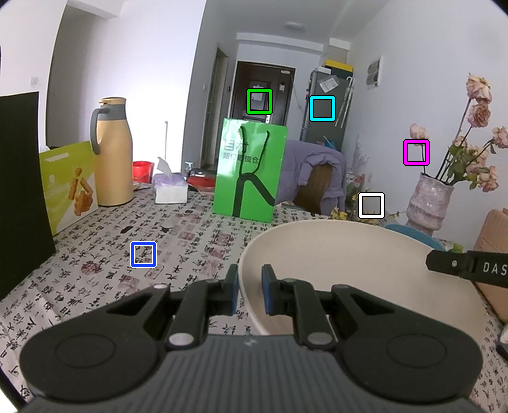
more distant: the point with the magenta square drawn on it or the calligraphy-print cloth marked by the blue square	The point with the magenta square drawn on it.
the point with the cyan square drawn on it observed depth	3.02 m.
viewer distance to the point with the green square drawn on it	4.83 m.
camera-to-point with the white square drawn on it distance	1.89 m.
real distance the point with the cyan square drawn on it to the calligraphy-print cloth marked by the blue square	3.22 m.
